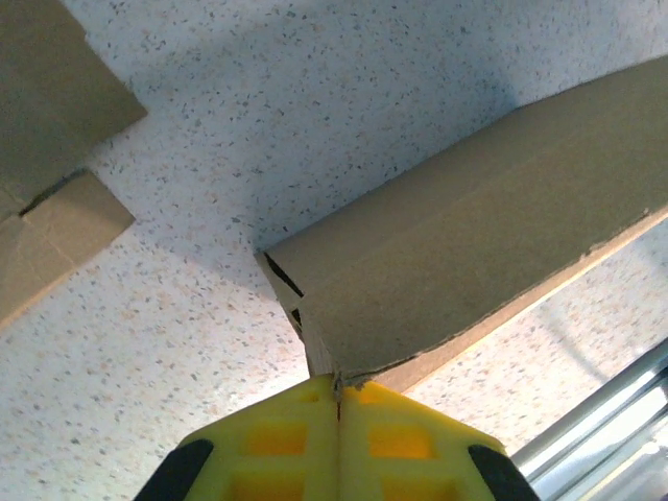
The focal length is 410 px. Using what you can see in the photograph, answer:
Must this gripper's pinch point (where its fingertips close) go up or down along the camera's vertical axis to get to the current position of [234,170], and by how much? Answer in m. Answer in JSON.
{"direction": "up", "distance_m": 0.080}

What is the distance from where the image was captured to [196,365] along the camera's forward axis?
242 millimetres

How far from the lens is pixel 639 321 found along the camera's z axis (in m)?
0.322

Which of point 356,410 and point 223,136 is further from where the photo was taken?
point 223,136

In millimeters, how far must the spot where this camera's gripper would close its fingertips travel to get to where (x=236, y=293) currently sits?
162

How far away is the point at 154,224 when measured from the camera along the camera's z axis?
22.8 cm

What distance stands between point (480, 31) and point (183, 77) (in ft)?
0.623

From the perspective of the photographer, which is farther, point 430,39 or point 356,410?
point 430,39

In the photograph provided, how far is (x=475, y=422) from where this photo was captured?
0.964 feet

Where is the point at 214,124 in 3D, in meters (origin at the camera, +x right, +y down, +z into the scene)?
(-0.068, -0.071, 0.230)

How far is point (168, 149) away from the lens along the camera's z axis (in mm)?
226

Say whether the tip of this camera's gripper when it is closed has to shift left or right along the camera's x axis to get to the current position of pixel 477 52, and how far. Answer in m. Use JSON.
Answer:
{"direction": "right", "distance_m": 0.093}

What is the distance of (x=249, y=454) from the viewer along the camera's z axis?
0.064 metres

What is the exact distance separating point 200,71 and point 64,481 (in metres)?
0.246

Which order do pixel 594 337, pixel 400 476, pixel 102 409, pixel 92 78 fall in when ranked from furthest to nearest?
pixel 594 337, pixel 102 409, pixel 92 78, pixel 400 476

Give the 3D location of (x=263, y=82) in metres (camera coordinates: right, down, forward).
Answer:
(-0.041, -0.097, 0.234)

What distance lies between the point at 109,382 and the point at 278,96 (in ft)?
0.628

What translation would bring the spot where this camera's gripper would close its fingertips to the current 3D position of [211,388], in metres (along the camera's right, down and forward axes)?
(-0.075, 0.050, 0.152)

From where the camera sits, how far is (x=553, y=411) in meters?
0.311

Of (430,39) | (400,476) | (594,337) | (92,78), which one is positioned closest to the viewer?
(400,476)

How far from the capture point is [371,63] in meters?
0.248

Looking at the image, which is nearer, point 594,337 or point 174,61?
point 174,61

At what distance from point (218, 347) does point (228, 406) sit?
0.126ft

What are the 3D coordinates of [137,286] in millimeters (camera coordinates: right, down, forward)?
(-111, 21, 229)

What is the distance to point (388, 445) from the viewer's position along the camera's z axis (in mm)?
70

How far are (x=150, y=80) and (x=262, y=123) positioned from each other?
2.49 inches

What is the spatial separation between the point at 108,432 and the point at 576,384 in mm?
330
